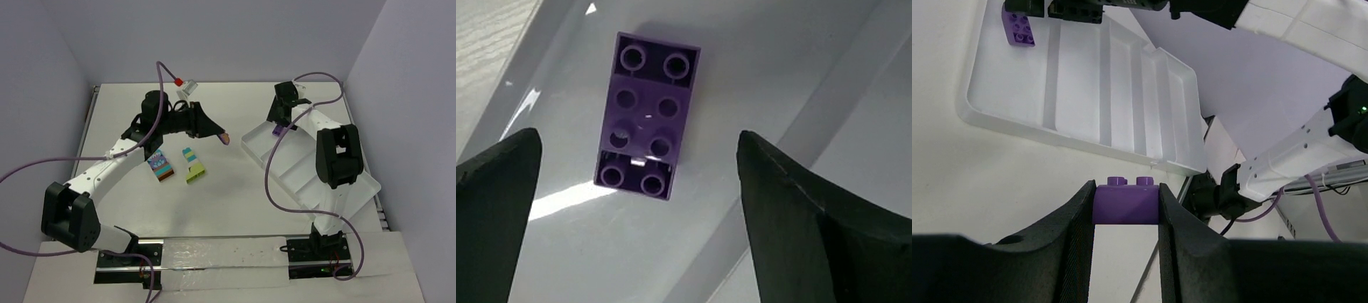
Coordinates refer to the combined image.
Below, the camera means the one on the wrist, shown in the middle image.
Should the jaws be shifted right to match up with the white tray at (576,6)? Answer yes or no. no
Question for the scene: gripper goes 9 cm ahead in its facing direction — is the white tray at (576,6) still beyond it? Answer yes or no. no
